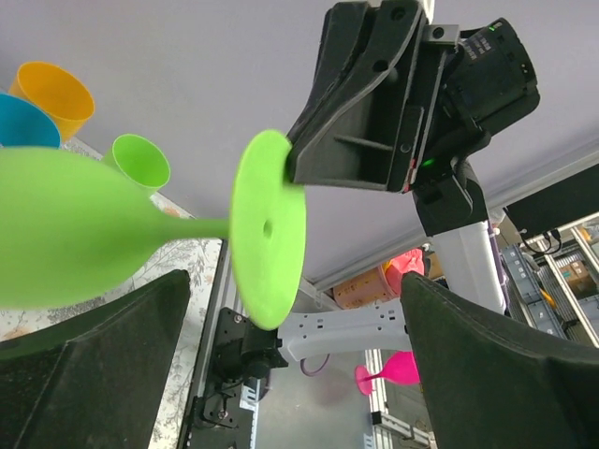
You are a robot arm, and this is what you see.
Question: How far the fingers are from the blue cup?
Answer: 432 mm

